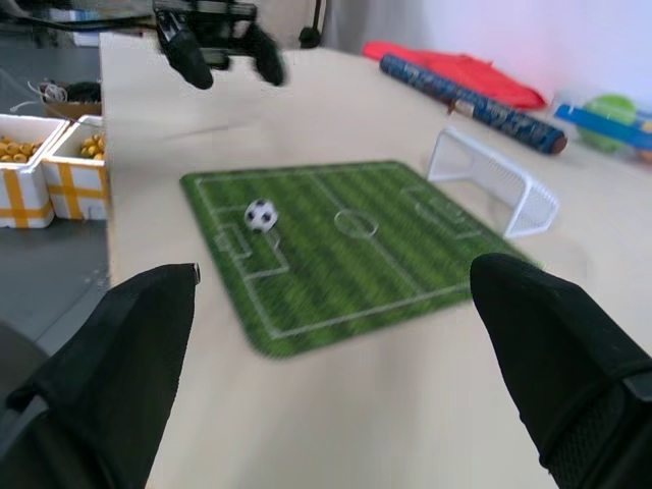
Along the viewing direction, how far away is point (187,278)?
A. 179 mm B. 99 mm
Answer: B
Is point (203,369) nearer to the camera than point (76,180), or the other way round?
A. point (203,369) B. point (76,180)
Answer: A
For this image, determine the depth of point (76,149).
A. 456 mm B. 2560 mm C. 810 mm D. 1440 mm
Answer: D
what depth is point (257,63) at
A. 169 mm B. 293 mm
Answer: B
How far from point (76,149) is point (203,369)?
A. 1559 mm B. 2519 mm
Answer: A
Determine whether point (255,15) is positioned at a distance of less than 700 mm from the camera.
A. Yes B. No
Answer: A
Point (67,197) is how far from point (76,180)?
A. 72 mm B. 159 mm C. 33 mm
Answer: A
